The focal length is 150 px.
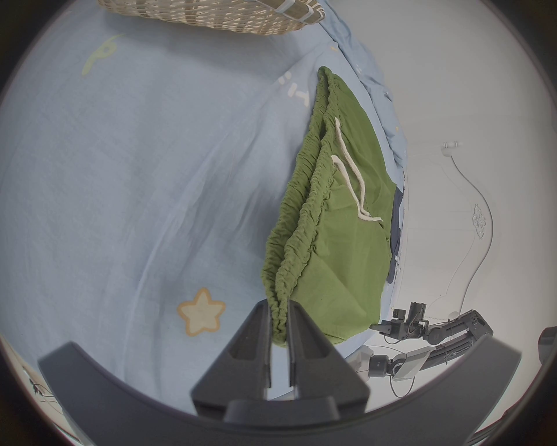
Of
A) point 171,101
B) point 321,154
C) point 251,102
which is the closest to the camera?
point 171,101

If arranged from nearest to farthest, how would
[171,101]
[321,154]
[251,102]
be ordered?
[171,101], [251,102], [321,154]

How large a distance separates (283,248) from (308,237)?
0.02 meters

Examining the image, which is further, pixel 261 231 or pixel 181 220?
pixel 261 231

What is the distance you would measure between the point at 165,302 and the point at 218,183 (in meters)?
0.09

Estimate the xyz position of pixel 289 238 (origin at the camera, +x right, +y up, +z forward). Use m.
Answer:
(0.008, -0.012, 0.115)

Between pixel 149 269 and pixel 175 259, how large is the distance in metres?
0.02

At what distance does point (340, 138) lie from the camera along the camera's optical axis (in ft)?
0.54

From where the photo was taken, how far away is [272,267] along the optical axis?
105 mm

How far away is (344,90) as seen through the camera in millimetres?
210

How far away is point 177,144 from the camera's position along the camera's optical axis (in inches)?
3.10

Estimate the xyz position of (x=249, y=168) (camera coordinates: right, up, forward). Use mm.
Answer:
(-23, 44, 115)

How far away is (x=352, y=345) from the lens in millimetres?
322

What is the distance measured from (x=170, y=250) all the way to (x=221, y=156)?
0.238 feet

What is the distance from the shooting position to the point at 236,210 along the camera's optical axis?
0.11 meters

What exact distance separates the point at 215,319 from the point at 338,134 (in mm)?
229

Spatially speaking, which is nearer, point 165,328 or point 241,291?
point 165,328

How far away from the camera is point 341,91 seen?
0.20 meters

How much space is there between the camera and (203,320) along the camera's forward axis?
0.09 m

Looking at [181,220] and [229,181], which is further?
[229,181]

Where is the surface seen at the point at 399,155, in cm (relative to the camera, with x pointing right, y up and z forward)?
(67.2, 37.8, 64.8)

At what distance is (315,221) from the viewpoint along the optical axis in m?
0.13

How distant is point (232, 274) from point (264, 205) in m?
0.06
